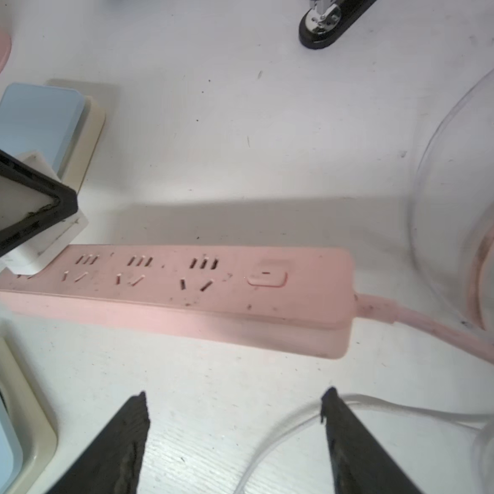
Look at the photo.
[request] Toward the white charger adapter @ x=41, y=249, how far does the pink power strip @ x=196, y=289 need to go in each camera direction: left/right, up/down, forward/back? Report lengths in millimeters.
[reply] left: 105mm, up: 19mm and forward: 39mm
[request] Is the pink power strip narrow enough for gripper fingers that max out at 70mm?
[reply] yes
